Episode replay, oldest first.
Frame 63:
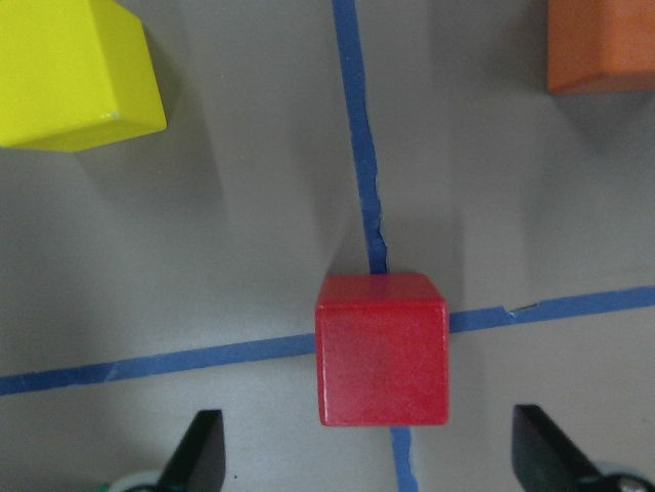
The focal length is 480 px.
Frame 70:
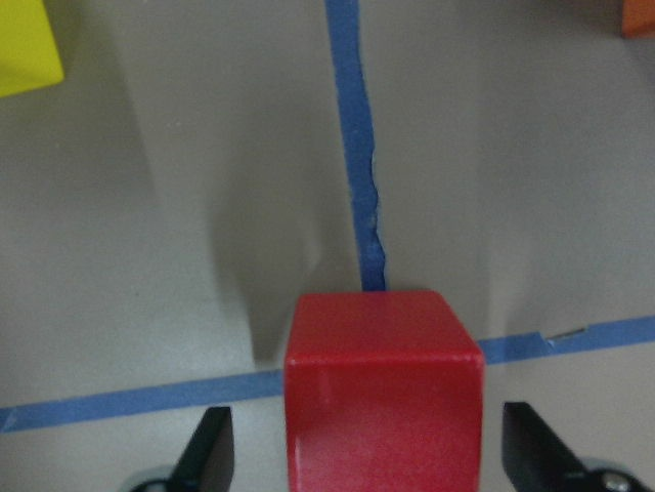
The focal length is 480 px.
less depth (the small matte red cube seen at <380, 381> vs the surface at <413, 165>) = The small matte red cube seen at <380, 381>.
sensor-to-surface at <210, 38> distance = 142 millimetres.
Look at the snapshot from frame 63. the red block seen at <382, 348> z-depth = 175 millimetres.
